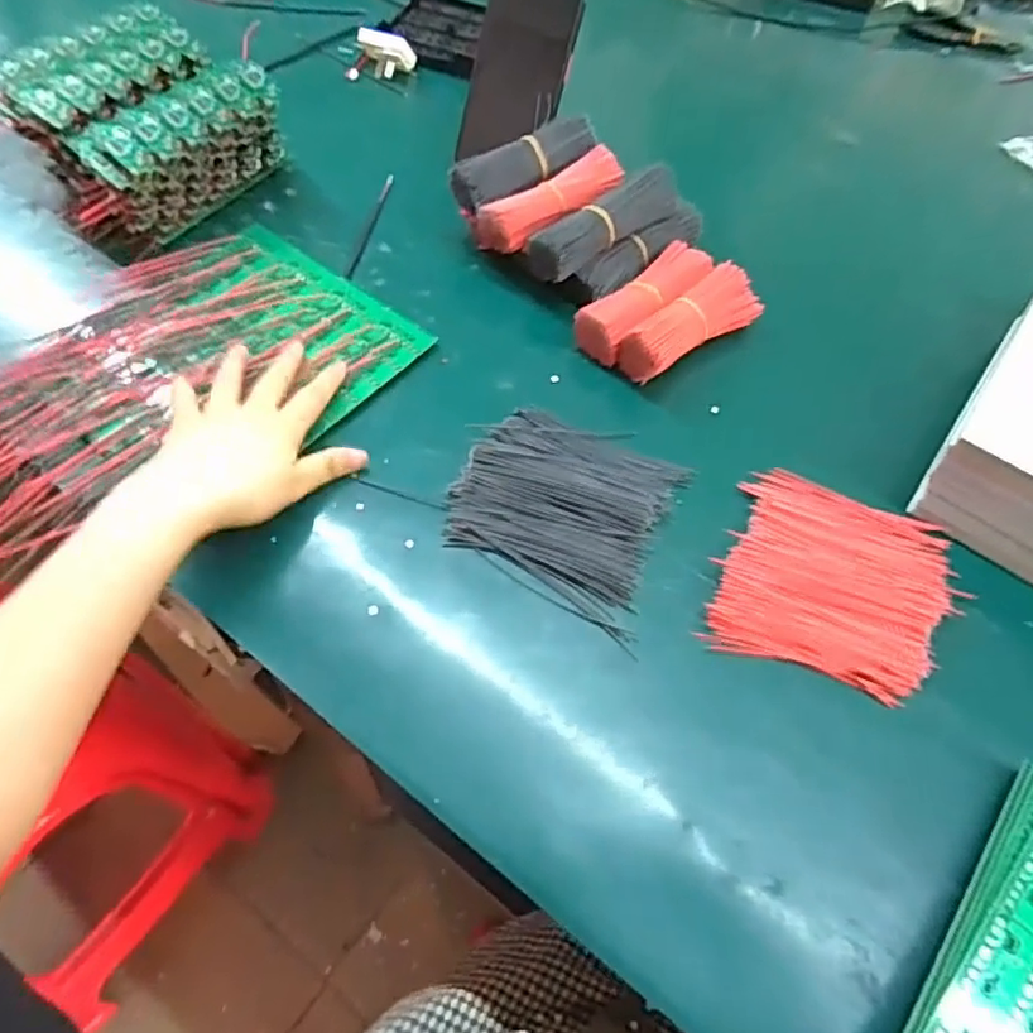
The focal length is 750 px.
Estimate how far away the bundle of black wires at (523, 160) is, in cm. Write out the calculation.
Edge pixels: (452, 193), (593, 131)
Real size ≈ 11.8 cm
Size in the image = √((593 - 452)² + (193 - 131)²) = 154 px
Depth = focal length × real size / size in the image = 750 × 11.8 / 154 = 57.5 cm
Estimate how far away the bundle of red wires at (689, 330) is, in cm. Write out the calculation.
Edge pixels: (626, 376), (750, 280)
Real size ≈ 11.2 cm
Size in the image = √((750 - 626)² + (376 - 280)²) = 157 px
Depth = focal length × real size / size in the image = 750 × 11.2 / 157 = 53.5 cm
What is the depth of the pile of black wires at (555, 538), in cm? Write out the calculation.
Edge pixels: (451, 484), (643, 568)
Real size ≈ 13.1 cm
Size in the image = √((643 - 451)² + (568 - 484)²) = 210 px
Depth = focal length × real size / size in the image = 750 × 13.1 / 210 = 46.8 cm
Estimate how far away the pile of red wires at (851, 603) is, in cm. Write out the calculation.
Edge pixels: (733, 537), (959, 612)
Real size ≈ 14.2 cm
Size in the image = √((959 - 733)² + (612 - 537)²) = 238 px
Depth = focal length × real size / size in the image = 750 × 14.2 / 238 = 44.7 cm
